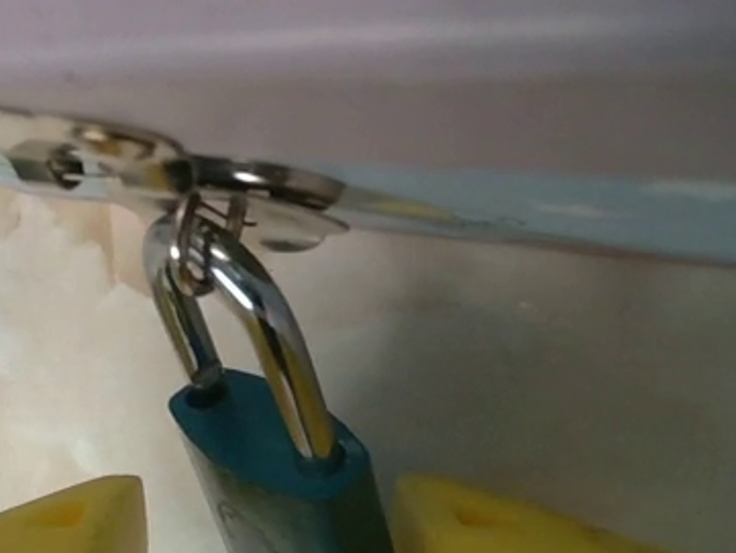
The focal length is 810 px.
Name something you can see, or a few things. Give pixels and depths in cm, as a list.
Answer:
- padlock (284, 498): 7.3 cm

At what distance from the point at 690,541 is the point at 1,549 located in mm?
68

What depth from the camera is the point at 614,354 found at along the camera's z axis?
0.093 metres

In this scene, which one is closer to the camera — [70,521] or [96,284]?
[70,521]

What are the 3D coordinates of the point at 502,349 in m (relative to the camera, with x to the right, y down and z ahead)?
(0.016, 0.009, 0.099)

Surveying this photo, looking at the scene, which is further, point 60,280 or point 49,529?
point 60,280

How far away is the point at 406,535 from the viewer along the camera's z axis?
89mm

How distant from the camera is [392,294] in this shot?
10.6cm

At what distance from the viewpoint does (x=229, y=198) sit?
61 mm

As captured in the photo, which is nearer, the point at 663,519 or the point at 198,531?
the point at 663,519

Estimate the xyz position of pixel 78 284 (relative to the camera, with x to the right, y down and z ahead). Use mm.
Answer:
(-48, 1, 130)

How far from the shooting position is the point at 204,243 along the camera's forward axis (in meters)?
0.064

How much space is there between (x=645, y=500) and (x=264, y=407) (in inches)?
1.64

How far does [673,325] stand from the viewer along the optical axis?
91mm

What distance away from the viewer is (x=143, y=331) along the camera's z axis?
0.403 feet

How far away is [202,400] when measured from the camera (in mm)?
84
